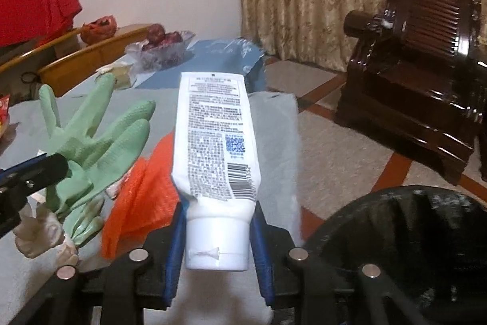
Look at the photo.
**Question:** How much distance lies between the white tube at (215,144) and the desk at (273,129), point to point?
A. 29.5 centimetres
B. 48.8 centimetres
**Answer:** A

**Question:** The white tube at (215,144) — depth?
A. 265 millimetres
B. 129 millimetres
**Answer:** B

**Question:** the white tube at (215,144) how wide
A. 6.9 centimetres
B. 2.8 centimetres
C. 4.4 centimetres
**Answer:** C

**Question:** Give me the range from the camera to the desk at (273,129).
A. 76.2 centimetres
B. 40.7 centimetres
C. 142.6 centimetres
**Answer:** B

